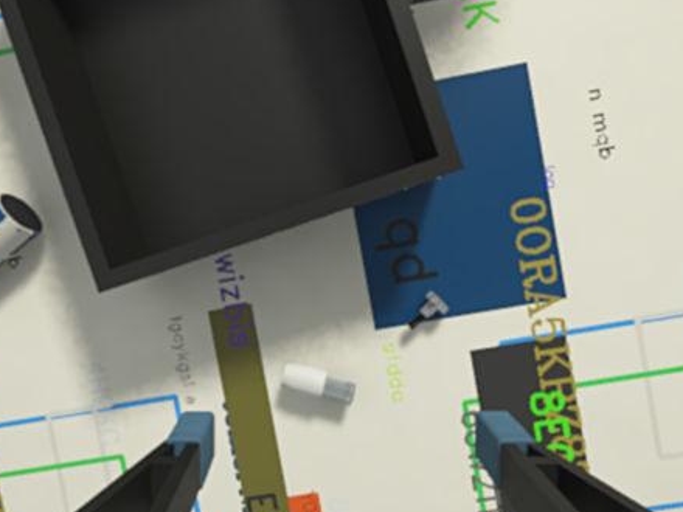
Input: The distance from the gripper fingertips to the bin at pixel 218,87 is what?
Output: 17.8 cm.
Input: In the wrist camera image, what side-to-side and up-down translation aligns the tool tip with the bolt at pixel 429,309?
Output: 4.8 cm right, 1.3 cm up.
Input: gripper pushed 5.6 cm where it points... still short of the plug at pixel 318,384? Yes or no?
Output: Yes.
